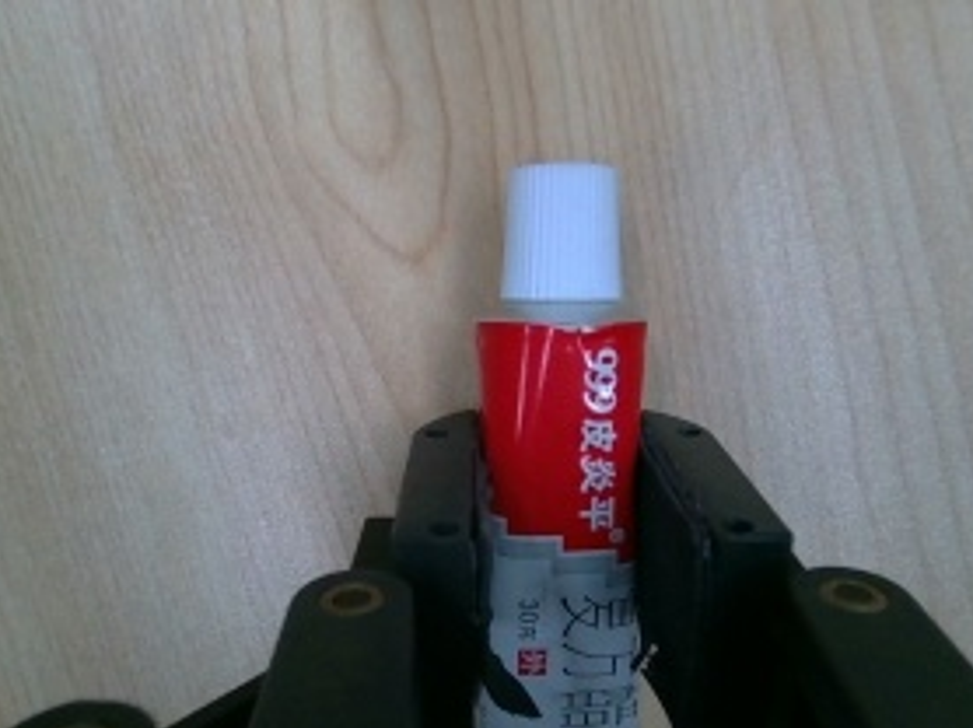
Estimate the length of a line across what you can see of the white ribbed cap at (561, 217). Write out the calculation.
Real size ≈ 1.4 cm
Edges: (561, 162), (561, 299)
Apparent size = 299 − 162 = 137 px
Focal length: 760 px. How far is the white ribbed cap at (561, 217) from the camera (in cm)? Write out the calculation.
Distance from the camera = focal length × real size ÷ apparent size = 760 × 1.4 ÷ 137 = 7.8 cm
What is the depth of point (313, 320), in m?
0.106
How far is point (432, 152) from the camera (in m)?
0.104
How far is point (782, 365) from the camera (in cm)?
11.0
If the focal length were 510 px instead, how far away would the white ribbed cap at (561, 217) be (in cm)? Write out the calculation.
Distance from the camera = focal length × real size ÷ apparent size = 510 × 1.4 ÷ 137 = 5.2 cm
